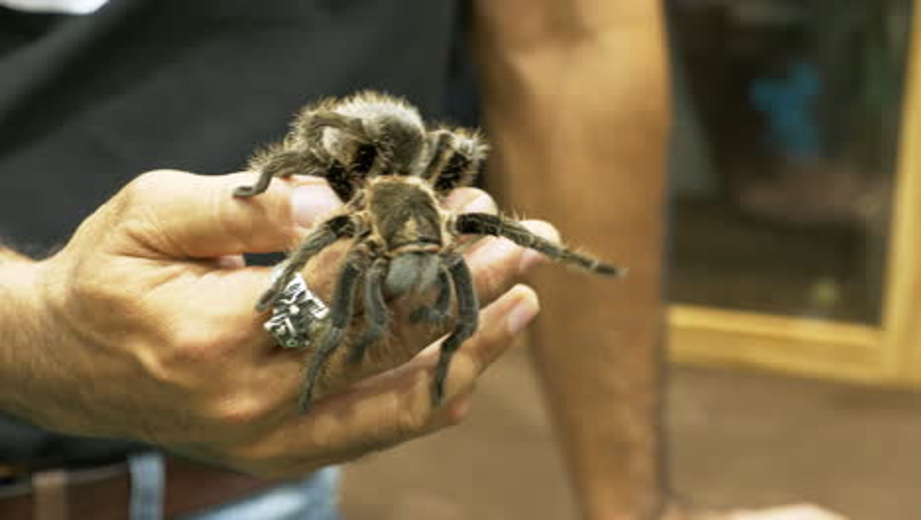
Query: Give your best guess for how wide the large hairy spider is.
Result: About 8.5 cm.
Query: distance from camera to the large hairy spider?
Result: About 51.0 cm.
